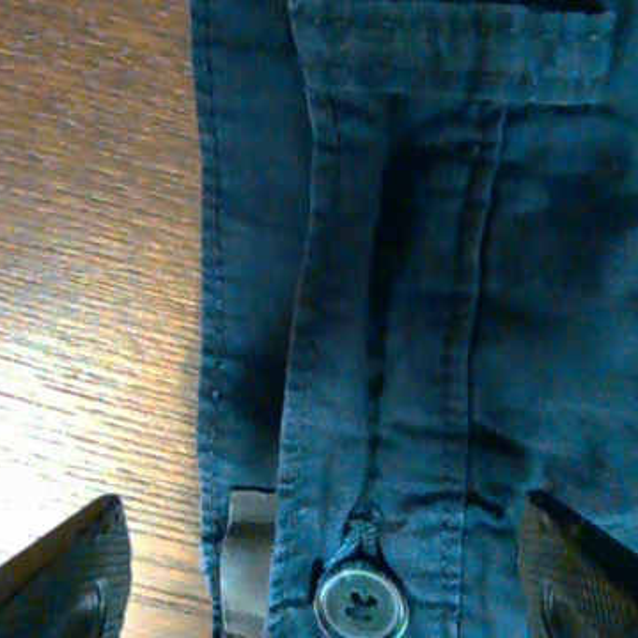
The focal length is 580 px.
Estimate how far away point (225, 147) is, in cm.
9.9
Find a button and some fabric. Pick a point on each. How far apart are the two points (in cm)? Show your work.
Button: at (358, 601), depth ≈ 11.4 cm
Fabric: at (548, 194), depth ≈ 9.7 cm
Gap across the image ≈ 8.3 cm
Depth gap = 11.4 − 9.7 = 1.7 cm
Straight-line distance = √(gap across the image² + depth gap²) = √(8.3² + 1.7²) = 8.5 cm
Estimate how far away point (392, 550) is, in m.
0.11
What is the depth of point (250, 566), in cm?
11.4
